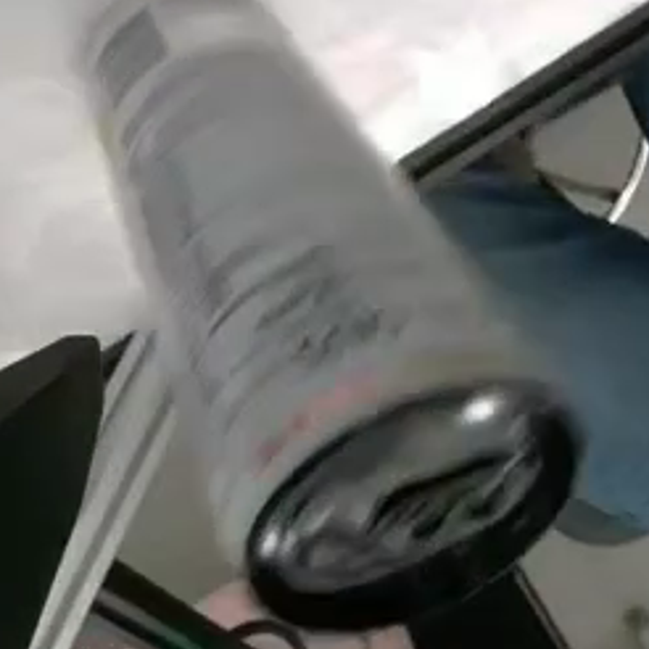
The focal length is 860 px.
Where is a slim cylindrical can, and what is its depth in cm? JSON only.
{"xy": [309, 373], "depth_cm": 11.7}
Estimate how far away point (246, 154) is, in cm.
15.5
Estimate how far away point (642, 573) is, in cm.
281.4
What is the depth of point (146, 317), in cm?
29.2
